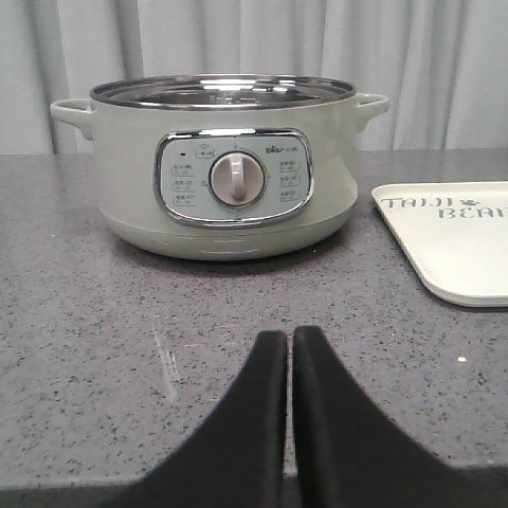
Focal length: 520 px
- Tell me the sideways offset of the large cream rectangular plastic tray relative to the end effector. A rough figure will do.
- Should be 19 cm right.
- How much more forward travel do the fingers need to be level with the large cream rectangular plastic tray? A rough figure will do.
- 33 cm ahead.
